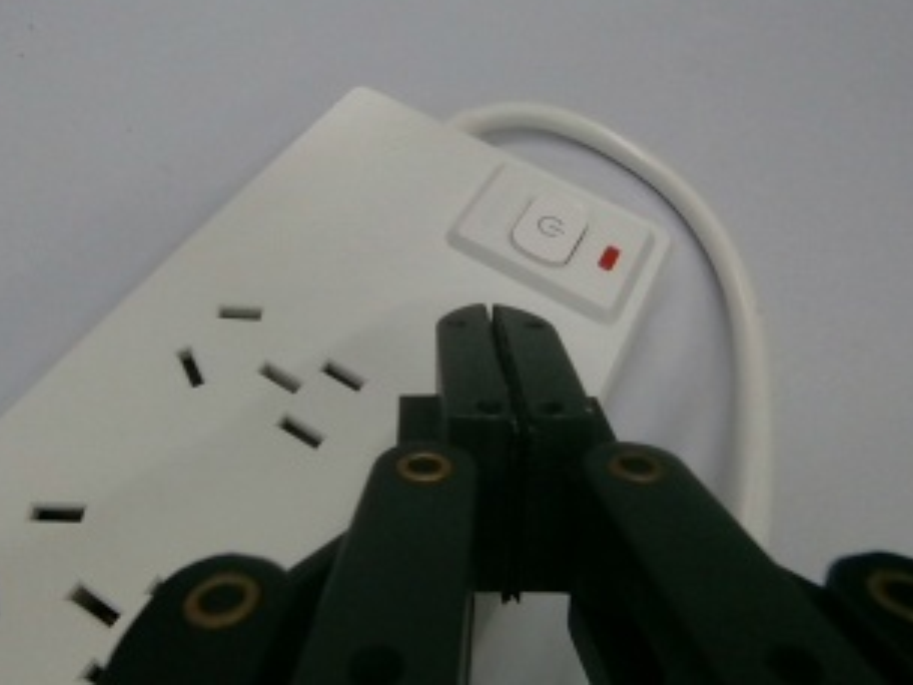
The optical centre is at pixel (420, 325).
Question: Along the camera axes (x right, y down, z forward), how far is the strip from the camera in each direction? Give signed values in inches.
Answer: (-1.2, 0.6, 4.3)

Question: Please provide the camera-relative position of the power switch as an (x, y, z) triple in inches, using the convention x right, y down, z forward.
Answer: (1.0, -0.8, 5.3)

